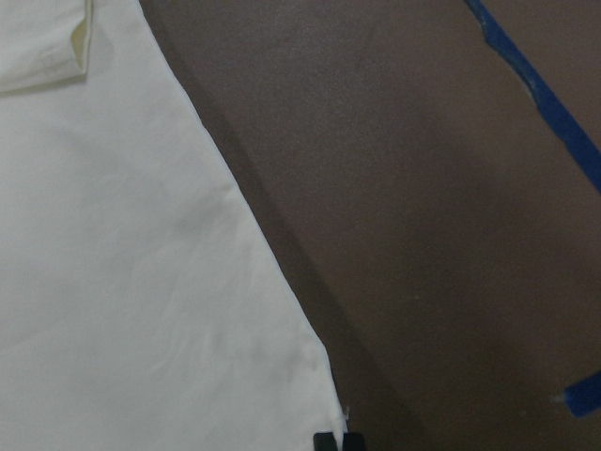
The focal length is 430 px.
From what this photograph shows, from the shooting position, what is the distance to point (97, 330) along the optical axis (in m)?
0.190

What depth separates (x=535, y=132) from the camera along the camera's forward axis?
0.184 metres

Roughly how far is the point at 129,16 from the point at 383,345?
0.213 meters

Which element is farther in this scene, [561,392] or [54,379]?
[54,379]

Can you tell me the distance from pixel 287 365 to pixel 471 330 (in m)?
0.073

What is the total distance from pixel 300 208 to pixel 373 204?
0.103 feet

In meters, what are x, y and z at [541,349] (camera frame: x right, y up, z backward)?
(0.089, -0.047, -0.161)

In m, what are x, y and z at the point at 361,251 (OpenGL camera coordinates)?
(0.025, -0.011, -0.182)

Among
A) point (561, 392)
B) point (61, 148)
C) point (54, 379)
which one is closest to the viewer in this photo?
point (561, 392)

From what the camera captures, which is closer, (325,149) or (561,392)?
(561,392)

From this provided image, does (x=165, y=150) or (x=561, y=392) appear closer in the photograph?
(x=561, y=392)

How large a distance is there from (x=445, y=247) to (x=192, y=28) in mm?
170

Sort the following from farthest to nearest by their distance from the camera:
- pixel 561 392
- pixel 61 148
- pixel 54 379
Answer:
1. pixel 61 148
2. pixel 54 379
3. pixel 561 392

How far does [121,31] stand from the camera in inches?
9.15

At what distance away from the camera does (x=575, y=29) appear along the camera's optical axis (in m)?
0.194

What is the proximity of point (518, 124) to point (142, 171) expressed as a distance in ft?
0.562

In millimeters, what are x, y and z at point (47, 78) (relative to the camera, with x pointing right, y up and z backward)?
(-139, 80, -236)

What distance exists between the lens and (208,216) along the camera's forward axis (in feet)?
0.643

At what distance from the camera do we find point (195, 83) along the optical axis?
219 millimetres

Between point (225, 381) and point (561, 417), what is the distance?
125 mm

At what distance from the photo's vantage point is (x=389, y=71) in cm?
20.3

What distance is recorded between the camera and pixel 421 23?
0.679 ft

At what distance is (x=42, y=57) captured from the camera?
0.240 meters
